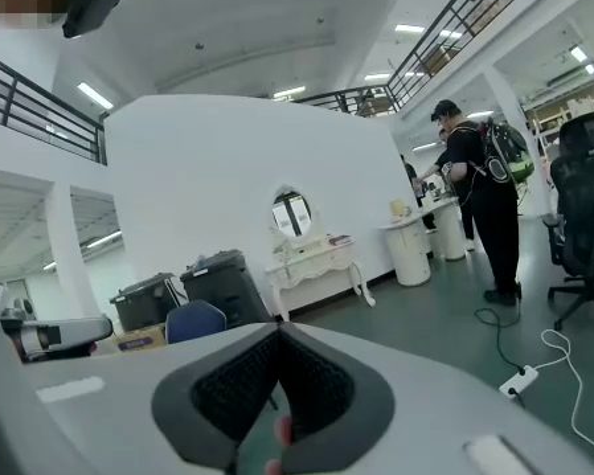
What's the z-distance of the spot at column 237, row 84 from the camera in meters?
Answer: about 5.20m
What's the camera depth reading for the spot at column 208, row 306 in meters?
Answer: about 1.37m
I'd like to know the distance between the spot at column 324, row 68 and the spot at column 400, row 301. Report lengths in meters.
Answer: about 7.20m
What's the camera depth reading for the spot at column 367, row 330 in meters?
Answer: about 1.70m
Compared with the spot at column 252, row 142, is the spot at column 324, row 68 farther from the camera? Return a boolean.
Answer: true
